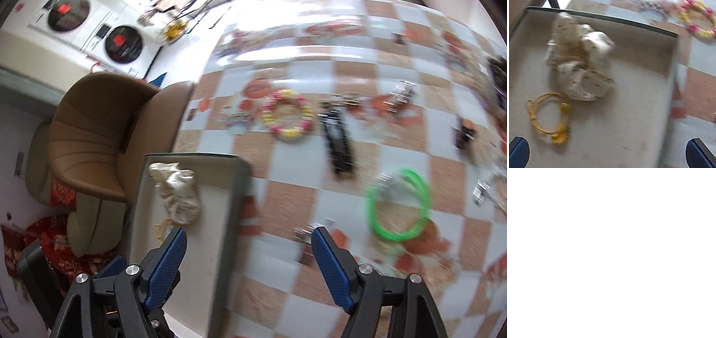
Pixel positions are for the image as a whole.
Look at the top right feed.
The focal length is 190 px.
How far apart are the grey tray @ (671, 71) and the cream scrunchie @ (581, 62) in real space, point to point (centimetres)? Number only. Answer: 10.3
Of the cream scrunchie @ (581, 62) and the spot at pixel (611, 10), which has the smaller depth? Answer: cream scrunchie @ (581, 62)
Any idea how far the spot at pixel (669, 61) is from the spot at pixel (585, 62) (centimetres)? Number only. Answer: 10.9
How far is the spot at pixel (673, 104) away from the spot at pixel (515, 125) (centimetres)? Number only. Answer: 19.8
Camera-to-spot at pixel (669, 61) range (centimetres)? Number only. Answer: 23.6
